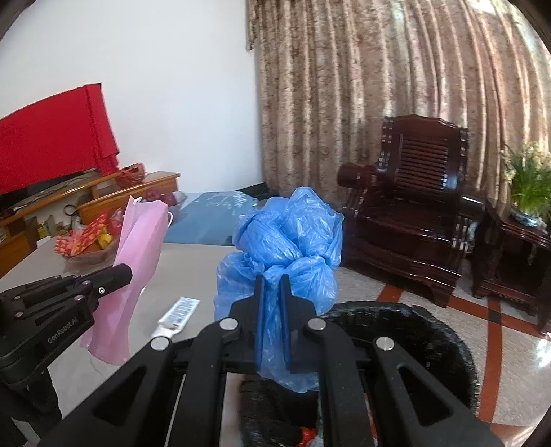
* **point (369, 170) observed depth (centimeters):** 118
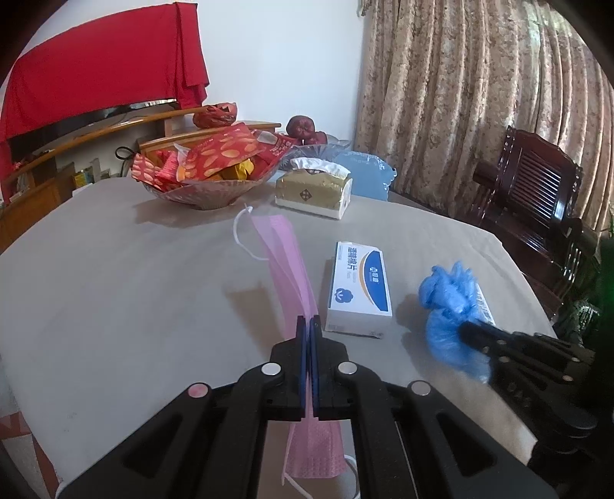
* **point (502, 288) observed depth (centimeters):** 26
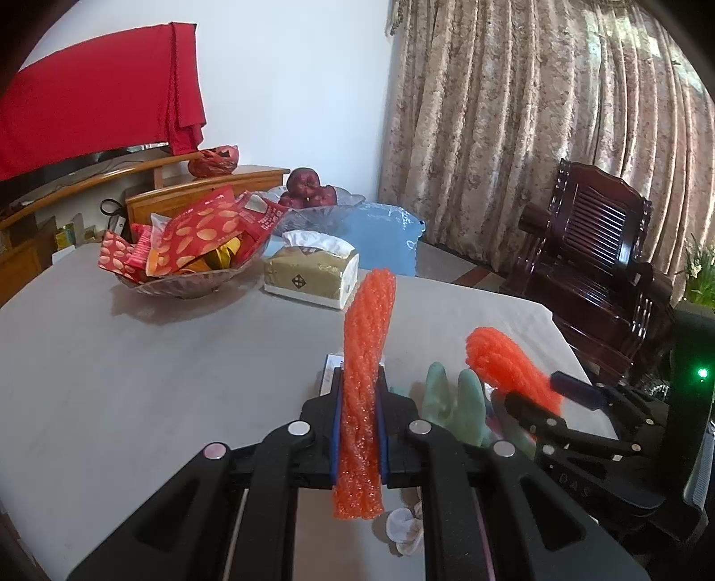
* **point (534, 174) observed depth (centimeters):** 142
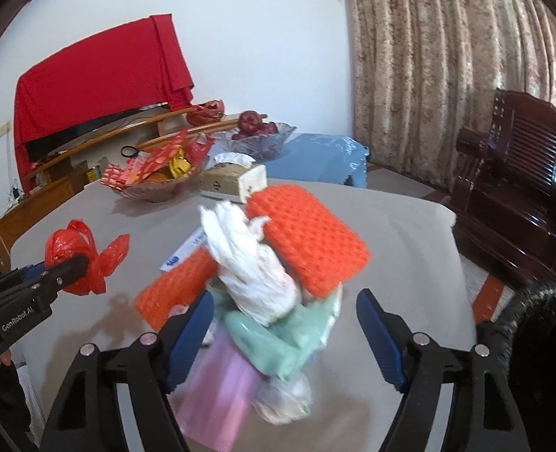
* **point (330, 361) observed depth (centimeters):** 17
